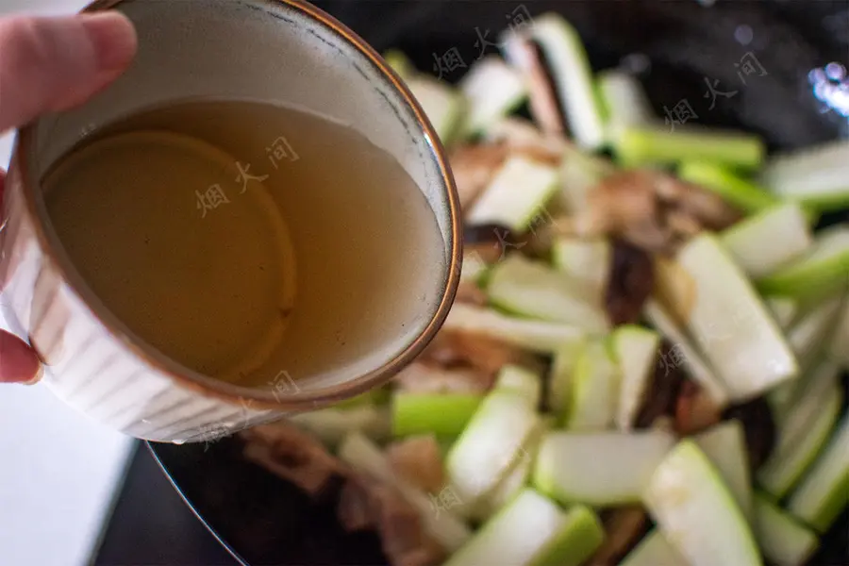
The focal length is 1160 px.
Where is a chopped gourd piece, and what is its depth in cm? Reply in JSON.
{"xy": [734, 322], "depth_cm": 33.0}
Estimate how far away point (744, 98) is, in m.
0.36
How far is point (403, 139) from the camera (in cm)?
24.2
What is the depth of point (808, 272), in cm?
33.4
